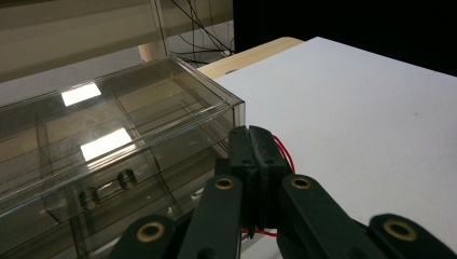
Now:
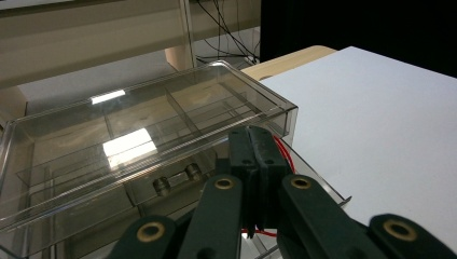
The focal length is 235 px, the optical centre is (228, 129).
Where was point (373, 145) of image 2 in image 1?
[335, 135]
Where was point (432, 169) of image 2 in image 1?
[390, 157]
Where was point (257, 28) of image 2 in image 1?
[231, 22]
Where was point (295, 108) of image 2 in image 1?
[242, 103]
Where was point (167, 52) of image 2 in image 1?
[141, 49]
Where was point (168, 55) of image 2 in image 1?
[142, 52]
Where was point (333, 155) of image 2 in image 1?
[295, 149]
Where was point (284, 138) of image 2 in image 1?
hidden
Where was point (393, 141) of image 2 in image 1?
[355, 131]
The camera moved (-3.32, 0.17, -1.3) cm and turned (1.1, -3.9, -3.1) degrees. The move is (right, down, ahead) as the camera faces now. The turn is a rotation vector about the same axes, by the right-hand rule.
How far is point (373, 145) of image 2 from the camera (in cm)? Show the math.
Match in image 1: (335, 135)
Lens distortion: small
Corrected for the turn = (335, 135) rotated by (-1.1, 3.9, 3.1) degrees = (354, 146)
Shift in x = 354 - 373 = -19 px
Pixels from centre = 354 - 228 = 126 px
Depth = (focal length * move right - pixels from centre * move ahead) / shift = (235 * (-3.32) - 126 * (-1.3)) / (-19) = (-780.2 - (-163.8)) / (-19) = -616.4 / (-19) = 32.4 cm
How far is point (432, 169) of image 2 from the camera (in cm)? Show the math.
Match in image 1: (390, 157)
Lens distortion: small
Corrected for the turn = (390, 157) rotated by (-1.1, 3.9, 3.1) degrees = (413, 173)
Shift in x = 413 - 432 = -19 px
Pixels from centre = 413 - 228 = 185 px
Depth = (focal length * move right - pixels from centre * move ahead) / shift = (235 * (-3.32) - 185 * (-1.3)) / (-19) = (-780.2 - (-240.5)) / (-19) = -539.7 / (-19) = 28.4 cm
